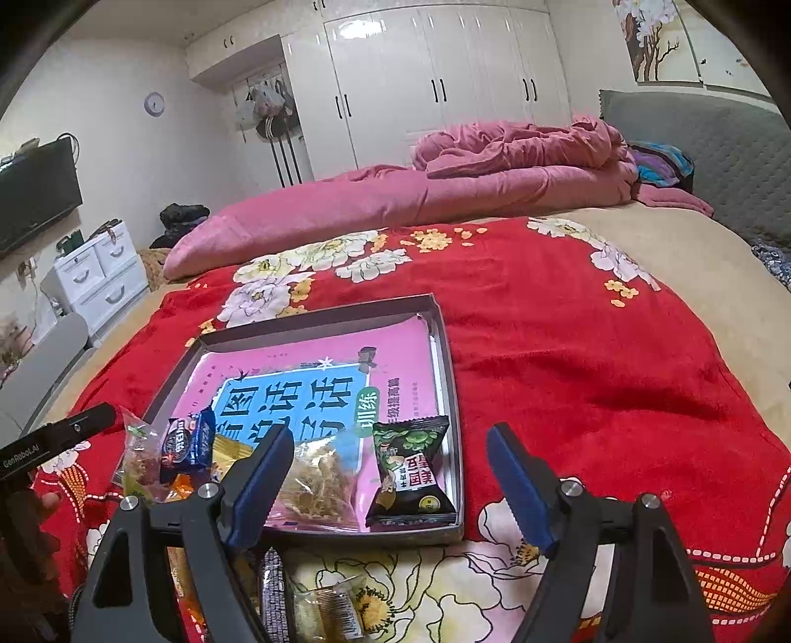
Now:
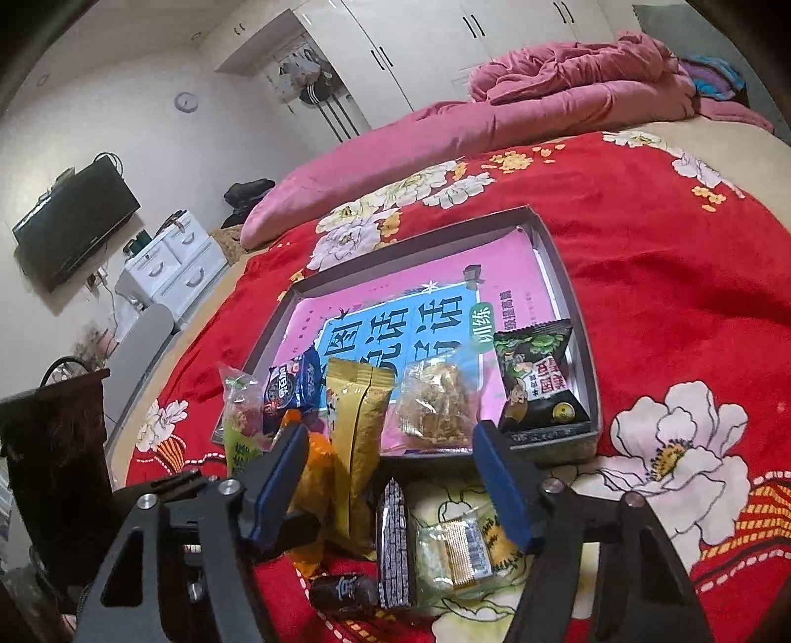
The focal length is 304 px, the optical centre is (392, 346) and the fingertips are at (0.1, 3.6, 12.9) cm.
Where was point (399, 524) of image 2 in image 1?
[278, 587]
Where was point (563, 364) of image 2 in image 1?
[436, 458]
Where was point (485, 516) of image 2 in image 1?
[358, 586]
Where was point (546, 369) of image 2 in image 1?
[416, 465]
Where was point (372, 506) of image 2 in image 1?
[253, 567]
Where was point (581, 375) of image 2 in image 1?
[453, 468]
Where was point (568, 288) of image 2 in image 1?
[451, 385]
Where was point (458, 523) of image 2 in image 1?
[330, 591]
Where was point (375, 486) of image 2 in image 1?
[256, 551]
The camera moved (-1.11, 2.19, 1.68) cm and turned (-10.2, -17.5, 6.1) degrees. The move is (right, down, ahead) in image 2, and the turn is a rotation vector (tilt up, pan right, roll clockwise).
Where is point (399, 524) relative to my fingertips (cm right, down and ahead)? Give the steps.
In image 1: (278, 587)
Lens distortion: too large to triangulate
Estimated depth ~ 12.9 cm
Right of the camera ~ 0.3 cm
Down from the camera ~ 8.6 cm
Offset = (right, down, depth) - fingertips = (0.3, 8.6, 12.9) - (0.1, 3.6, 12.9) = (0.2, 5.0, 0.0) cm
Would closing now pinch that exact spot? no
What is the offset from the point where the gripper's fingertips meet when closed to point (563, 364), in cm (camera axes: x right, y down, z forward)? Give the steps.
In image 1: (436, 458)
Lens distortion: too large to triangulate
Estimated depth ~ 15.8 cm
Right of the camera ~ 10.0 cm
Down from the camera ~ 1.1 cm
Offset = (right, down, depth) - fingertips = (10.0, 1.1, 15.8) - (0.1, 3.6, 12.9) = (9.9, -2.5, 2.9) cm
Would closing now pinch that exact spot? no
